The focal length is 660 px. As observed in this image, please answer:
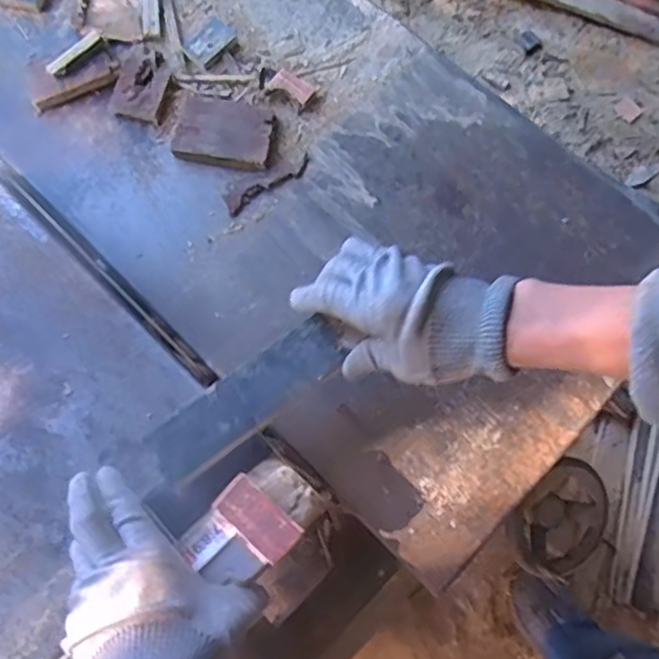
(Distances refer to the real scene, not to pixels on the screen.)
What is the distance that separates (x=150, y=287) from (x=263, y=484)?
0.216 m

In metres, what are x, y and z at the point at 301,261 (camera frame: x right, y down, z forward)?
(-0.026, -0.062, 0.602)

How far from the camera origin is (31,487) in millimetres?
547

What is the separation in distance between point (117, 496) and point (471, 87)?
19.59 inches

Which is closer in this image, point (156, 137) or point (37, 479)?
point (37, 479)

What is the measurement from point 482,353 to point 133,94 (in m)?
0.432

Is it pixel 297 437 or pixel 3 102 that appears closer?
pixel 297 437

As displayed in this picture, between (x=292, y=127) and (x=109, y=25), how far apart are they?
21.6 cm

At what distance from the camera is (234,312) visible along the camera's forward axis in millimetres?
586

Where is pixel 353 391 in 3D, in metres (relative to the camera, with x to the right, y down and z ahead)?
(0.020, 0.053, 0.566)

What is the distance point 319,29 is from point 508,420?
431mm

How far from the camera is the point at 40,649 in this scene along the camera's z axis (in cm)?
51.4

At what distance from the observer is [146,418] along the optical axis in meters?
0.561

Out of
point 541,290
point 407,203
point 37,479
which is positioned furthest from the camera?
point 407,203

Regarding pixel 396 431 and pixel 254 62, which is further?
pixel 254 62

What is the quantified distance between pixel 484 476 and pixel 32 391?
389 mm

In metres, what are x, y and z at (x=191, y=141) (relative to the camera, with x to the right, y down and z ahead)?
(-0.131, -0.178, 0.626)

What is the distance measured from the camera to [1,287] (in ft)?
1.948

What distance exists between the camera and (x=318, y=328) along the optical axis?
1.697 feet

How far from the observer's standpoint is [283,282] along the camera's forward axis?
594mm

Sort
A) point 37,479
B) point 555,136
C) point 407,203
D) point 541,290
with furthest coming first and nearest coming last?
point 555,136, point 407,203, point 37,479, point 541,290

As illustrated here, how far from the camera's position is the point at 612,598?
1.143 meters

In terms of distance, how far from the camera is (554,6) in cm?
159.0
